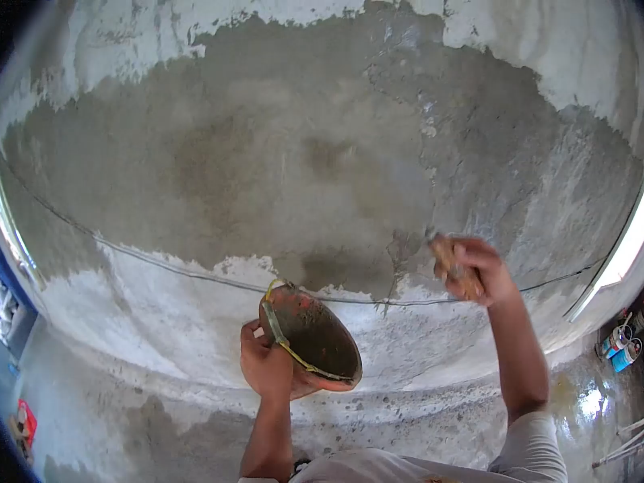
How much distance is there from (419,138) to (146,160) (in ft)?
2.078

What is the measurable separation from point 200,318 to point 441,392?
153.3 centimetres

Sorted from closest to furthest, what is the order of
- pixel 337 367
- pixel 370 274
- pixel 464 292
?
pixel 464 292 → pixel 337 367 → pixel 370 274

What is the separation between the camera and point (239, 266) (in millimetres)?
682

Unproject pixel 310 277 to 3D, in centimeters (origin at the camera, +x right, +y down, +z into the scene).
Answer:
(-3.3, 10.3, 70.3)

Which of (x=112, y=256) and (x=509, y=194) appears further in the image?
(x=112, y=256)

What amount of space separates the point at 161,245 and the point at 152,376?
1347mm

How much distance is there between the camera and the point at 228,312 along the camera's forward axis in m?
0.825

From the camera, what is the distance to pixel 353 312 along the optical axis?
79.0cm

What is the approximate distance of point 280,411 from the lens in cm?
33.6

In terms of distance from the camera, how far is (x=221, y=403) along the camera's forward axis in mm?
1299

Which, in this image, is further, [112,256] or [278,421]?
[112,256]

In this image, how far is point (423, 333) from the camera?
2.879 ft

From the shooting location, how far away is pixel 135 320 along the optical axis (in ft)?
2.883

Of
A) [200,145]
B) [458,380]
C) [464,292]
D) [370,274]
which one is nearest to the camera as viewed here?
[464,292]

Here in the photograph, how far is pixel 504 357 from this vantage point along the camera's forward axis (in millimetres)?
297

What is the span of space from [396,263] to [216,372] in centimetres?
120.6

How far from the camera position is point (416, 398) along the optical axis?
4.264 ft

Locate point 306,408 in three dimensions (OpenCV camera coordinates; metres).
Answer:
(-0.115, 1.038, 1.292)

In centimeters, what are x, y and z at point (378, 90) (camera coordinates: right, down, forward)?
(10.2, -28.7, 39.9)

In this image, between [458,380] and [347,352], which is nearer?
[347,352]

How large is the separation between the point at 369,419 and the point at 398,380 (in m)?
0.343

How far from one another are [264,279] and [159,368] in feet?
4.214
